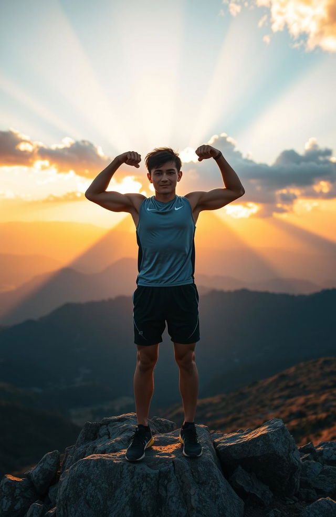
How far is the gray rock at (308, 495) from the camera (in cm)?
544.5
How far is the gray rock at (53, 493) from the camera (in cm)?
596.9
